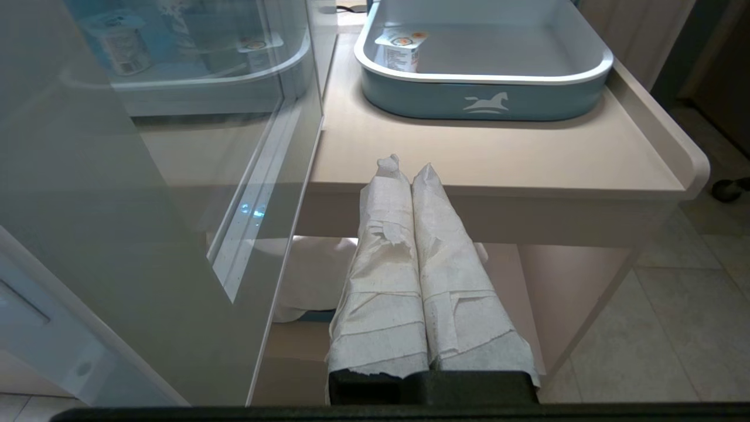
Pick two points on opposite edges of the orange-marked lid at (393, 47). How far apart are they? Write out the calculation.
True span: about 5.9 cm
Opposite edges: (377, 45), (418, 52)
Span in the image = sqrt((418 - 377)^2 + (52 - 45)^2) = 42 px
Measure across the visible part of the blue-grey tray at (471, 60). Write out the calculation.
True span: about 33.4 cm
Opposite edges: (356, 60), (611, 60)
Span in the image = 611 - 356 = 255 px
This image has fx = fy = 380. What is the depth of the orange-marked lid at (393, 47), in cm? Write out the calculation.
Distance = focal length * true span / span in the image = 380 * 5.9 / 42 = 53.4 cm
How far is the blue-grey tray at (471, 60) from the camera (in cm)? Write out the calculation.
Distance = focal length * true span / span in the image = 380 * 33.4 / 255 = 49.8 cm
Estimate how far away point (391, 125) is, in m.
0.501
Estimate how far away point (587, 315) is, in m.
0.593
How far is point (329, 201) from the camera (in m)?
0.447
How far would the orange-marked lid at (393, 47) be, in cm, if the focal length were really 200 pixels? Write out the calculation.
Distance = focal length * true span / span in the image = 200 * 5.9 / 42 = 28.1 cm
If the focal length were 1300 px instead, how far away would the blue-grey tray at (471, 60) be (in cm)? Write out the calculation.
Distance = focal length * true span / span in the image = 1300 * 33.4 / 255 = 170.3 cm
